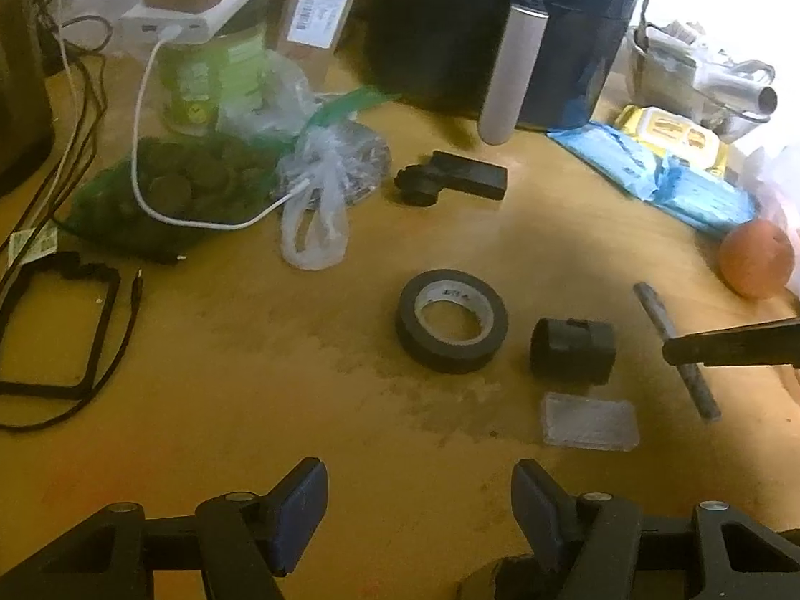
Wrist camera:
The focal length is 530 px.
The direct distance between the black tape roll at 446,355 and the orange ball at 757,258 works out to 12.7 in.
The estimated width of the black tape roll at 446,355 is 2.8 in.
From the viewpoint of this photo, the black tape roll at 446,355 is 12.9 in away.
